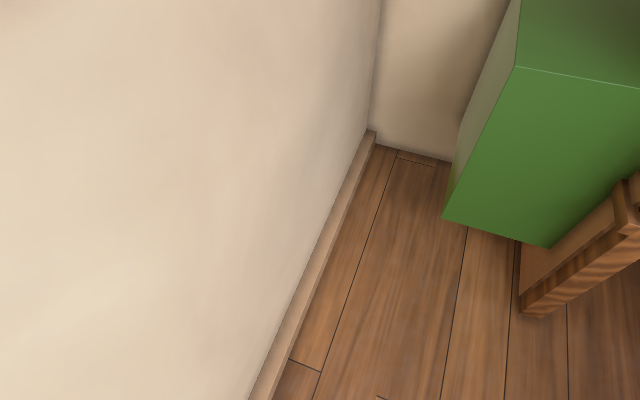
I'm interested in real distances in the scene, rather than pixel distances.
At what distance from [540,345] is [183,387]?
861mm

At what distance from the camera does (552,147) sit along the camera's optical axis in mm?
621

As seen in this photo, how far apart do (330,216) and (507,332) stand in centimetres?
56.0

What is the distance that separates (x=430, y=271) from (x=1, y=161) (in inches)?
38.60

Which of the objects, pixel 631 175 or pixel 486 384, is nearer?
pixel 631 175

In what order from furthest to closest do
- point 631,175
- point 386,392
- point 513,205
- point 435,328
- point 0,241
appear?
point 435,328 → point 386,392 → point 513,205 → point 631,175 → point 0,241

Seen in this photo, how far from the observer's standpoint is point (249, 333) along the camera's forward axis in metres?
0.651

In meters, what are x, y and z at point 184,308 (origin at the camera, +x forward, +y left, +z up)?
(0.398, 0.155, -0.124)

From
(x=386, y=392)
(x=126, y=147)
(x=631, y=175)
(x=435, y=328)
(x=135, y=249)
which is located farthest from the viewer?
(x=435, y=328)

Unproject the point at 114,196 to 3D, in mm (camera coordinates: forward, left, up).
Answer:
(255, 151, 3)

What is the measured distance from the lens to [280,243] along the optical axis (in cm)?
67.4

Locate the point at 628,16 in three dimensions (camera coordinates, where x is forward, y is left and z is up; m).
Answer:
(0.610, -0.542, 0.322)

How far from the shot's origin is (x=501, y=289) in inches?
38.05

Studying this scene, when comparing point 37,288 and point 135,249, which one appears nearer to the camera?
point 37,288

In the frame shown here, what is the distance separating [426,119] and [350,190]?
344mm

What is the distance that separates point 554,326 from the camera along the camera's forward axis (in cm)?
90.6

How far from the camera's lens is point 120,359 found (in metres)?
0.315

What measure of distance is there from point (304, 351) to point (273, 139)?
610 mm

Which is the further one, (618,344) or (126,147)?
(618,344)

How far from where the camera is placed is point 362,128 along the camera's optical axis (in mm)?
1185

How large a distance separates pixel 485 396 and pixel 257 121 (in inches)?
32.47

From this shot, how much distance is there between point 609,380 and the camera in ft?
2.729

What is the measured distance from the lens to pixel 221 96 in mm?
348
